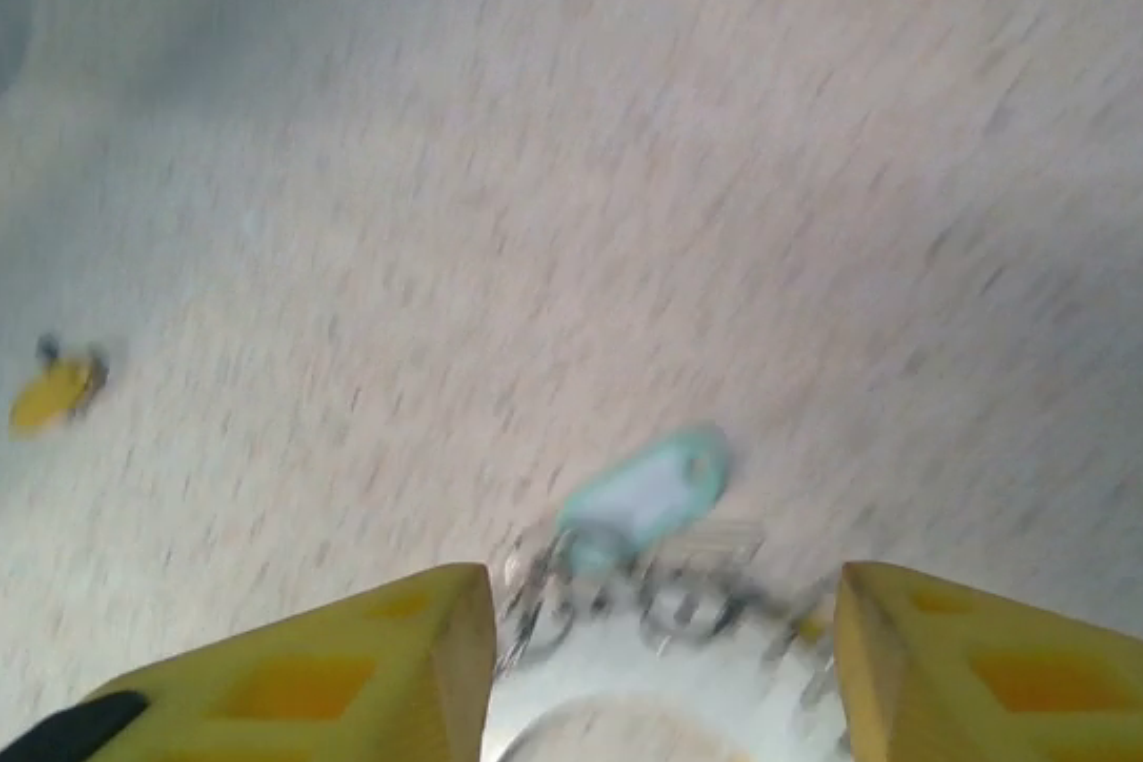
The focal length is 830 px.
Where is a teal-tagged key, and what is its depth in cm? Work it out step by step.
Location: (664, 489)
Endpoints: (625, 460), (667, 535)
Size in the image = √((667 − 625)² + (535 − 460)²) = 86 px
Physical size ≈ 2.3 cm
Distance from the camera = focal length × physical size / size in the image = 830 × 2.3 / 86 = 22.2 cm
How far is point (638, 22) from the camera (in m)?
0.272
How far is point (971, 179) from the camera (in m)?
0.208
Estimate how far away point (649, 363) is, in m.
0.227
